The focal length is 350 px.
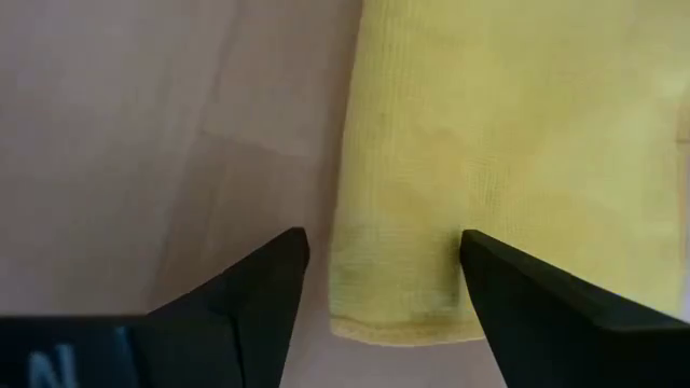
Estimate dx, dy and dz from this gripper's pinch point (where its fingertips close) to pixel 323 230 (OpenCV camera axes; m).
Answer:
(-0.017, -0.007, 0.006)

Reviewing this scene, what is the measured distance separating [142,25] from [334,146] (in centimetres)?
6.8

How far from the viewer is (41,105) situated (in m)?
0.09

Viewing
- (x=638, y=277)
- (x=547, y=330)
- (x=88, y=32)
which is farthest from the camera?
(x=638, y=277)

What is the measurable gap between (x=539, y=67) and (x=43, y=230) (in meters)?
0.17

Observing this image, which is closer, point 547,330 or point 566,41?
point 547,330

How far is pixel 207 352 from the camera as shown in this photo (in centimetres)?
5.3

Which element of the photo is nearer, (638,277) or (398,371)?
(398,371)

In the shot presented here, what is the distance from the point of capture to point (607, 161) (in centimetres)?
14.3

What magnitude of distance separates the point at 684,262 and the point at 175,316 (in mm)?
203

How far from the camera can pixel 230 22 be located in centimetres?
11.1

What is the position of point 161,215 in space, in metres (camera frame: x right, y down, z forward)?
(-0.052, 0.006, 0.100)

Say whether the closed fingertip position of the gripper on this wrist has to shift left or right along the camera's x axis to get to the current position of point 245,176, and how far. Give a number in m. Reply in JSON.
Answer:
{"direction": "left", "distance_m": 0.041}

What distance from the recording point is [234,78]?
0.360 feet

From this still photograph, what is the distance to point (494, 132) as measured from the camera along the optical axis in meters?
0.13

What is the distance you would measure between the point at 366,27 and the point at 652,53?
0.436 feet

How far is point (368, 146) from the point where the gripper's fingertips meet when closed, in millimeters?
34

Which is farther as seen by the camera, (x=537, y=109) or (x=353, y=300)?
(x=537, y=109)

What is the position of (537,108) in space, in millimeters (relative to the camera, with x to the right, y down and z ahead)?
(74, -33, 133)

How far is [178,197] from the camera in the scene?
0.335 ft

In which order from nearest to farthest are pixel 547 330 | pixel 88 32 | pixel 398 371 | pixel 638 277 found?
1. pixel 547 330
2. pixel 88 32
3. pixel 398 371
4. pixel 638 277

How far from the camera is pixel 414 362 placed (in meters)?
0.12

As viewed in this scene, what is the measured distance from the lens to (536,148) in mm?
132

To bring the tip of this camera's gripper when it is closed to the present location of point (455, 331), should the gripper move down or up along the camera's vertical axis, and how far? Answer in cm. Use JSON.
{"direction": "down", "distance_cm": 2.6}

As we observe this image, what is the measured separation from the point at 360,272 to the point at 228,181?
0.05m

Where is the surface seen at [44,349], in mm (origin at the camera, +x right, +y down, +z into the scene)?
(-30, 16, 35)

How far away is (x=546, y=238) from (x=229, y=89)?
125 mm
